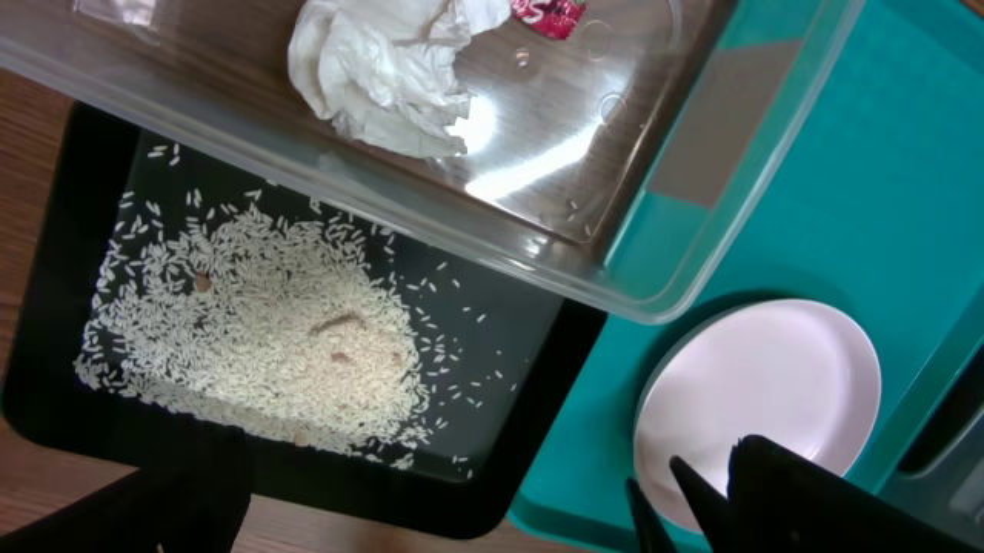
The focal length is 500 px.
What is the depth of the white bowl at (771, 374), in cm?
36.3
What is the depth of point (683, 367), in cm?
34.0
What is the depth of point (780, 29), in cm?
22.2
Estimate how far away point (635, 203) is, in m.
0.295
